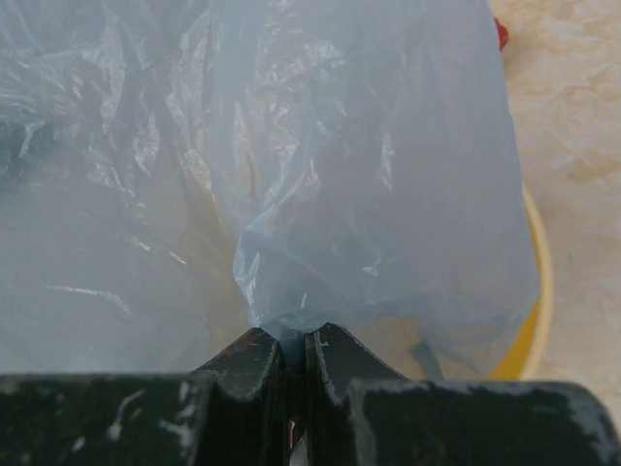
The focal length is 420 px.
the spot at (516,119) distance from viewpoint - 46.2 cm.
the spot at (594,250) distance to camera - 39.5 cm.
the spot at (571,401) z-depth - 3.2 cm.
the spot at (98,387) camera distance - 3.3 cm.
estimated depth of the spot at (546,151) - 43.8 cm.
the spot at (520,117) z distance from camera - 46.0 cm.
